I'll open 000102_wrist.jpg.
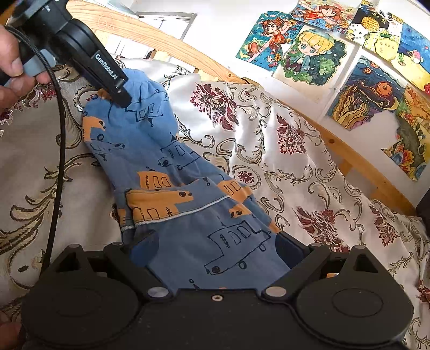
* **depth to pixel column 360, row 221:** 43.0 centimeters
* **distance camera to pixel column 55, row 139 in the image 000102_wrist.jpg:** 15.8 centimeters
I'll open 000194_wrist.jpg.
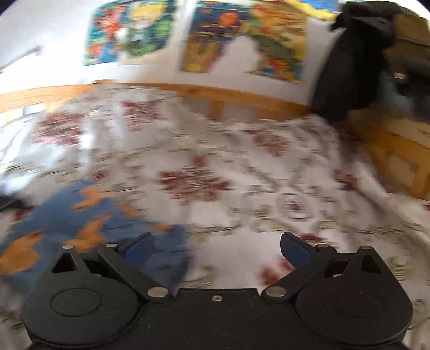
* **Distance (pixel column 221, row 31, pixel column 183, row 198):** 76.9 centimeters
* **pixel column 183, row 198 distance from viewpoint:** 33.7 centimeters
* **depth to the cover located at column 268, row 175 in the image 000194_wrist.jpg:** 46.3 centimeters
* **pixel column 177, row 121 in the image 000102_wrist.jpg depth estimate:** 34.2 centimeters
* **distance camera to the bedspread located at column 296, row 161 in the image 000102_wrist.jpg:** 49.4 centimeters
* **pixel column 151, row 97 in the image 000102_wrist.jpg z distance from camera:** 25.8 centimeters
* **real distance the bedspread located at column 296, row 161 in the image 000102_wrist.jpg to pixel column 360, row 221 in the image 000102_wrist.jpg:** 24.9 centimeters
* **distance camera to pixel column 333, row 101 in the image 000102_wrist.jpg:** 71.7 centimeters
